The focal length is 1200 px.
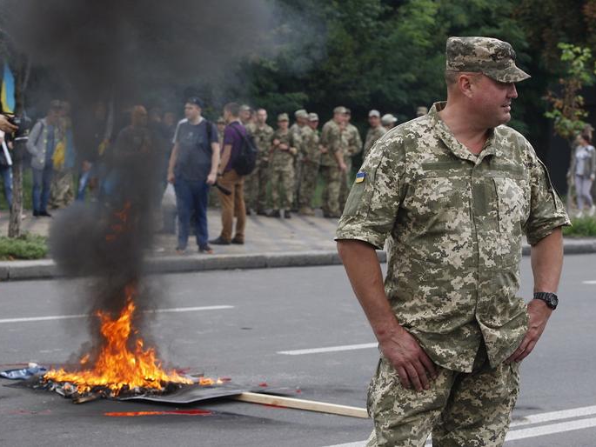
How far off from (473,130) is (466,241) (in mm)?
354

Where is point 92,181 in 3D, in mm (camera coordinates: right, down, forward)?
(-1315, -270, 7721)

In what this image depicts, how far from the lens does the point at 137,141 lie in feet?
24.6

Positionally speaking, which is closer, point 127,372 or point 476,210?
point 476,210

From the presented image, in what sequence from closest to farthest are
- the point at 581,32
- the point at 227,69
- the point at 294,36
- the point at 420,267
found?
1. the point at 420,267
2. the point at 227,69
3. the point at 294,36
4. the point at 581,32

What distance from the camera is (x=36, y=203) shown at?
55.1ft

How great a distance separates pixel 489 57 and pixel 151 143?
421 centimetres

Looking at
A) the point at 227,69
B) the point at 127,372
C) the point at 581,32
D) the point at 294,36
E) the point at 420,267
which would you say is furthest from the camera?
the point at 581,32

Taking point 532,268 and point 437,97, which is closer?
point 532,268

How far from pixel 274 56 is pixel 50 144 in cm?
369

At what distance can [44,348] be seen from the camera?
8169 mm

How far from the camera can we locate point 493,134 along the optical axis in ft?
12.2

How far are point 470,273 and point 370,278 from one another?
31 centimetres

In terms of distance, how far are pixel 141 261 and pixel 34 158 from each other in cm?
970

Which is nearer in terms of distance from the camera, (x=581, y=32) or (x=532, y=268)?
(x=532, y=268)

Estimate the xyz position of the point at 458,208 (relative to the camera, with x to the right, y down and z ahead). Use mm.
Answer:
(478, -45, 3575)

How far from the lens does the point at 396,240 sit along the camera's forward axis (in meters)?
3.64

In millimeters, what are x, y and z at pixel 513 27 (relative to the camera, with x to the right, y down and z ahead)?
(4585, -4169, 25560)

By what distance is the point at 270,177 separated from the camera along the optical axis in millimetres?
18613

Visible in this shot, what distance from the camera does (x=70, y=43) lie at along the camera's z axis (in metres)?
7.27

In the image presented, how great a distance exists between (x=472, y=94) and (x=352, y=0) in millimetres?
19879

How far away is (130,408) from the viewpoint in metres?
6.32

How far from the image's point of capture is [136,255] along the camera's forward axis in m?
7.01
